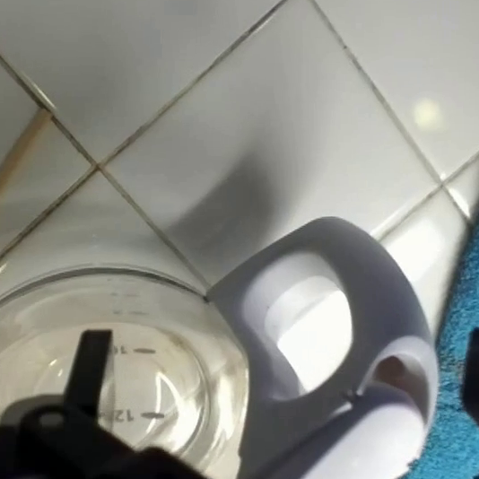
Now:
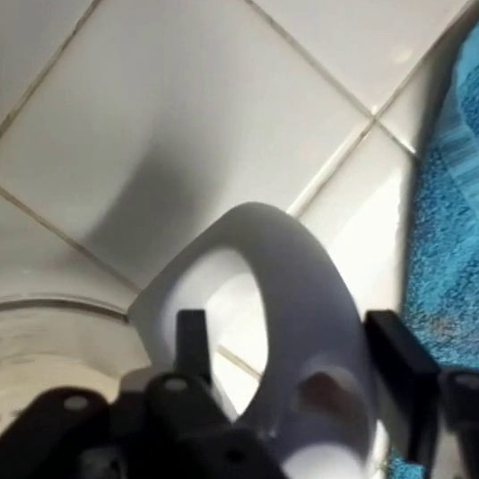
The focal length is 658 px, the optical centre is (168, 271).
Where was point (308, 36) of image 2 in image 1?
[401, 105]
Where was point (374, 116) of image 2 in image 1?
[442, 182]
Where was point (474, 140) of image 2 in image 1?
out of view
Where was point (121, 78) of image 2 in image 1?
[240, 112]
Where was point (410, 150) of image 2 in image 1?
[466, 215]
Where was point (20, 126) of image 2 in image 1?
[148, 137]
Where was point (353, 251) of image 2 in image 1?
hidden
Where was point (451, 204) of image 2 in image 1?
out of view
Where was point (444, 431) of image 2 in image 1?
on the gripper
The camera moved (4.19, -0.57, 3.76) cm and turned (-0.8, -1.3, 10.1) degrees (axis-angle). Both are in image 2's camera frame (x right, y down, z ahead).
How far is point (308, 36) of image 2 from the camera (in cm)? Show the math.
Match in image 1: (401, 105)
Lens distortion: small
Without the rotation = (401, 105) rotated by (0.8, 1.3, -10.1) degrees = (385, 54)
Parallax in x = 385 - 308 = 77 px
Pixels from centre = 385 - 168 = 217 px
Depth = (focal length * move right - pixels from centre * move ahead) / parallax = (658 * 4.19 - 217 * 3.76) / 77 = (2757.02 - 815.92) / 77 = 1941.1 / 77 = 25.2 cm
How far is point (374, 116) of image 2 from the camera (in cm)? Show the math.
Match in image 1: (442, 182)
Lens distortion: small
Without the rotation = (442, 182) rotated by (0.8, 1.3, -10.1) degrees = (439, 123)
Parallax in x = 439 - 374 = 65 px
Pixels from centre = 439 - 168 = 271 px
Depth = (focal length * move right - pixels from centre * move ahead) / parallax = (658 * 4.19 - 271 * 3.76) / 65 = (2757.02 - 1018.96) / 65 = 1738.06 / 65 = 26.7 cm
